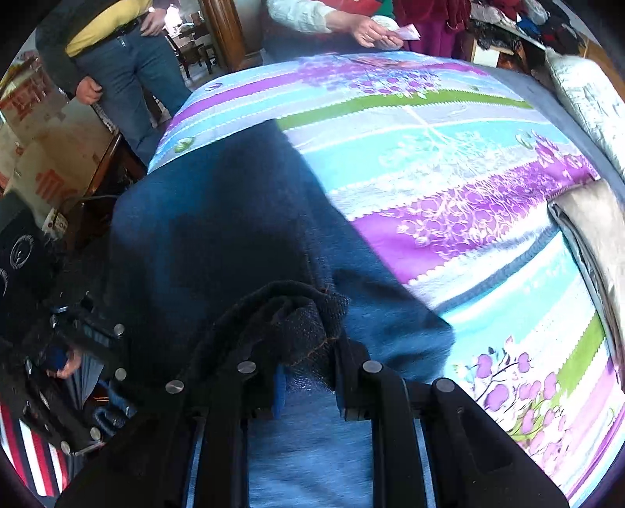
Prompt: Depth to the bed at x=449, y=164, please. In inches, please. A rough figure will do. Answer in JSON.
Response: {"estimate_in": 10}

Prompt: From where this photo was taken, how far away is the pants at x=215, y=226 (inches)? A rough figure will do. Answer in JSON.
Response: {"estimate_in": 8}

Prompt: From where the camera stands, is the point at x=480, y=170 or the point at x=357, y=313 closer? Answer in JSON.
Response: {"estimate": "point at x=357, y=313"}

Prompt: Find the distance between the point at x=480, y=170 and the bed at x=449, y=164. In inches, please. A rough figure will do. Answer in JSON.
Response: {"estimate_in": 2}

